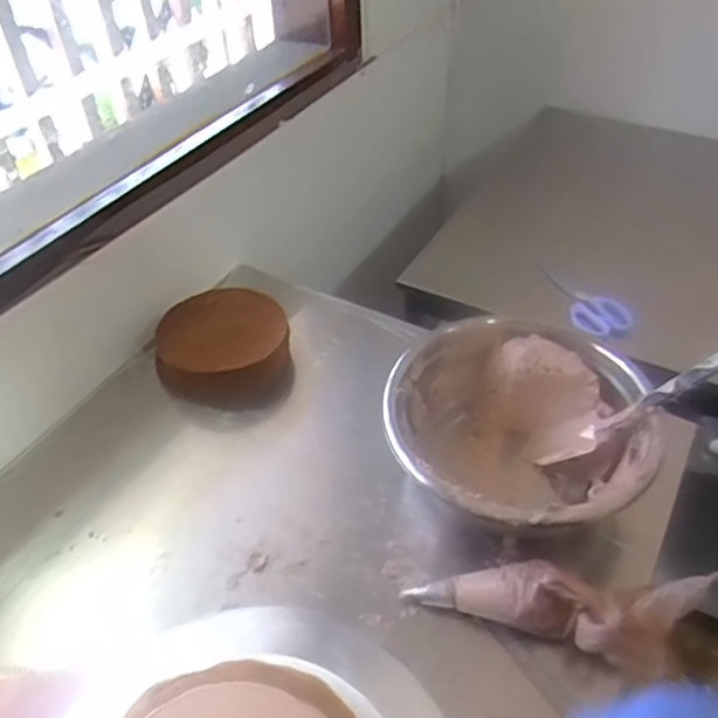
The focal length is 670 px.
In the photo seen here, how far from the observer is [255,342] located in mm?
831

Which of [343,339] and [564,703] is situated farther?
[343,339]

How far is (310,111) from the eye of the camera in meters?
1.364

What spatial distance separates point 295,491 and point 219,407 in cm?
16.6

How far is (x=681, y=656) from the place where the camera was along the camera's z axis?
138.1 cm

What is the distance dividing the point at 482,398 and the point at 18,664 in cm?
54.4

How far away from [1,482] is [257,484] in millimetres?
281

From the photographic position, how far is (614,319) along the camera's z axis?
0.942 m

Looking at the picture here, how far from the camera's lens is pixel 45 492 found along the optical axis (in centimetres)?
74.0

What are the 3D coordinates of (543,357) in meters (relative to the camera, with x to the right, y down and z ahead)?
(0.207, -0.002, 0.755)

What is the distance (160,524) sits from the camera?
0.716 meters

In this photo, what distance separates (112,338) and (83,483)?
0.360 metres

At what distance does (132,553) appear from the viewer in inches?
27.35

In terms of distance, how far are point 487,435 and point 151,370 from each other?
17.58 inches

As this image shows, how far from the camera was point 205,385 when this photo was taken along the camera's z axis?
2.685 ft

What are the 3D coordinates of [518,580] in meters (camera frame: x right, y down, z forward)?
(0.145, 0.201, 0.609)

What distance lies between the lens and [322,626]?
0.500 meters

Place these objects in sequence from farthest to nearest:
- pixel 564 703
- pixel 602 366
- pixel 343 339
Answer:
1. pixel 343 339
2. pixel 602 366
3. pixel 564 703

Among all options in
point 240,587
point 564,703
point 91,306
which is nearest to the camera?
point 564,703

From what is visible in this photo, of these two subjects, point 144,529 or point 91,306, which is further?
point 91,306

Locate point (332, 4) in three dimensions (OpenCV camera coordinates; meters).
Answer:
(-0.043, -0.579, 1.095)

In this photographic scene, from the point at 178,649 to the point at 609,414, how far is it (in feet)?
1.594

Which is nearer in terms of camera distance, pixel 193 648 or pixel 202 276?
pixel 193 648
